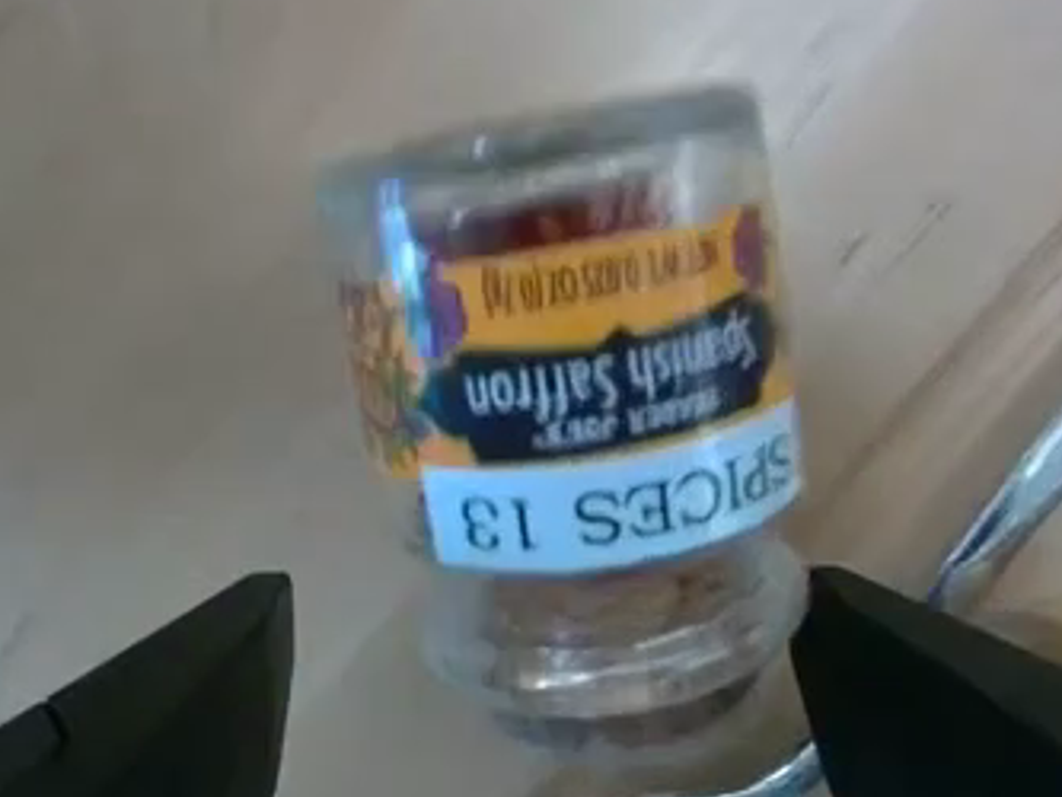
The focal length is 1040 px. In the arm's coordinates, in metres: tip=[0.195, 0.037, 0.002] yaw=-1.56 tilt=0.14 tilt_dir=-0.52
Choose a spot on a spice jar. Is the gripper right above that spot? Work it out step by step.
Spice jar: at (575, 438)
Where the gripper would land: (547, 610)
Error right in the picture ≈ -0.001 m
Error up in the picture ≈ 0.023 m
Picture right, in the arm's axes = (cos(yaw), sin(yaw)) = (cos(-1.56), sin(-1.56)) = (0.011, -1.000)
Picture up, in the arm's axes = (-sin(yaw), cos(yaw)) = (1.000, 0.011)
Move = error right · picture right + error up · picture up = -0.001 · (0.011, -1.000) + 0.023 · (1.000, 0.011) = (0.023, 0.001) m
Goal = tip + move = (0.195, 0.037) + (0.023, 0.001) = (0.218, 0.038) m
Length of the move = √(0.023² + 0.001²) = 0.023 m
Lined up (within 0.02 m)? 0.023 ≥ 0.02, so no
